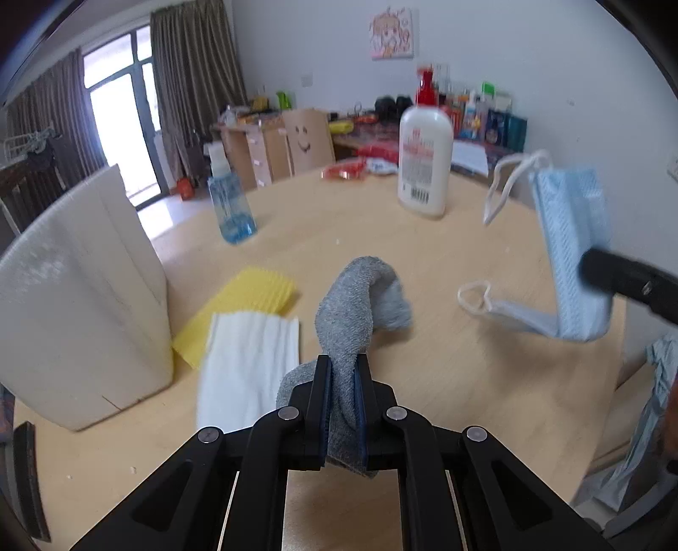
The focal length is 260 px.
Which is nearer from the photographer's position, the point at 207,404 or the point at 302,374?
the point at 302,374

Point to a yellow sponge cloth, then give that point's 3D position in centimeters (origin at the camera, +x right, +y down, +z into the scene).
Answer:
(254,297), at (-7.3, 0.2, 21.3)

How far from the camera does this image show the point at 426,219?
0.327 meters

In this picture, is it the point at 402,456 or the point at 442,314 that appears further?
the point at 442,314

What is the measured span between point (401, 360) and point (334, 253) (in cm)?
14.4

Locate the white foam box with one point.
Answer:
[81, 297]

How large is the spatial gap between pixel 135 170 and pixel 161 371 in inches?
148.20

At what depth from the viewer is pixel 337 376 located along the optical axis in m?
0.110

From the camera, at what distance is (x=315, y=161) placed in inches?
35.53

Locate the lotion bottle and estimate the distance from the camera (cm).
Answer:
[425,170], 28.4 cm

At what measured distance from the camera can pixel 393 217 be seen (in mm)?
332

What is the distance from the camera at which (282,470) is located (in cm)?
6.1

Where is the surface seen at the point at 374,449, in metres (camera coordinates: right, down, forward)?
(0.010, 0.046, 0.068)

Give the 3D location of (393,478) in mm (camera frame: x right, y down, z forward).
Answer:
(31, 109, 124)

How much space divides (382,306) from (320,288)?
93 mm

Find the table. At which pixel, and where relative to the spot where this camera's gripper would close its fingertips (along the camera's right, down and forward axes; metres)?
(445,382), offset (0.074, 0.027, 0.037)

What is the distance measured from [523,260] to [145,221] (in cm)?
329.8

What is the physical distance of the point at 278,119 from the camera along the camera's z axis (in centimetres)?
130.6

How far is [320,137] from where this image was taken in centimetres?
78.1

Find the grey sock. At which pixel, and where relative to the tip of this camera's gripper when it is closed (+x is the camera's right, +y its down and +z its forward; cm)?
(354, 305), offset (0.7, -2.9, -0.3)

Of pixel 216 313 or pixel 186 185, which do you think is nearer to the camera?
pixel 216 313

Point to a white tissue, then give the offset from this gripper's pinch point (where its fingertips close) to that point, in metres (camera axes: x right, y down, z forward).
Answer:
(250, 360), offset (-0.063, 0.011, 0.039)

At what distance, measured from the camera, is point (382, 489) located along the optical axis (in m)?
0.120
